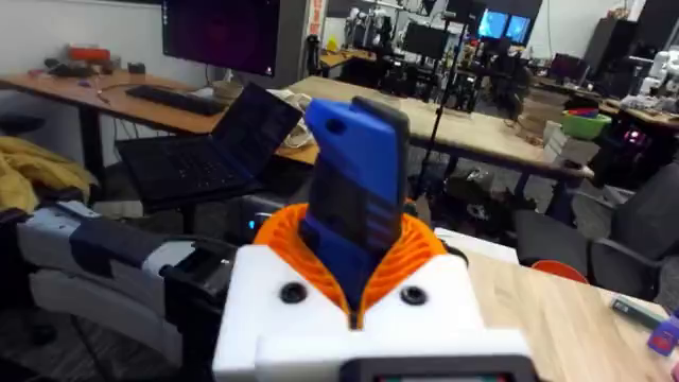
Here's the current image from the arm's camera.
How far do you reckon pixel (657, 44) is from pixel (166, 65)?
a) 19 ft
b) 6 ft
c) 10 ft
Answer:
a) 19 ft
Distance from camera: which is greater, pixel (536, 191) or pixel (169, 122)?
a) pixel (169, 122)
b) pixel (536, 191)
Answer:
b) pixel (536, 191)
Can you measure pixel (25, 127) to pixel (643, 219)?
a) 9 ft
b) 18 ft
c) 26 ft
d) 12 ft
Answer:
a) 9 ft
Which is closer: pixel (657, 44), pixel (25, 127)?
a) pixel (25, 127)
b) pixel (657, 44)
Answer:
a) pixel (25, 127)
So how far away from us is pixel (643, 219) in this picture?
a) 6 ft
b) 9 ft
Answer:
a) 6 ft
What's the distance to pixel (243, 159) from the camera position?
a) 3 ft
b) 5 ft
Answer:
a) 3 ft
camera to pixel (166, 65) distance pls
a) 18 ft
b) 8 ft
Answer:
b) 8 ft
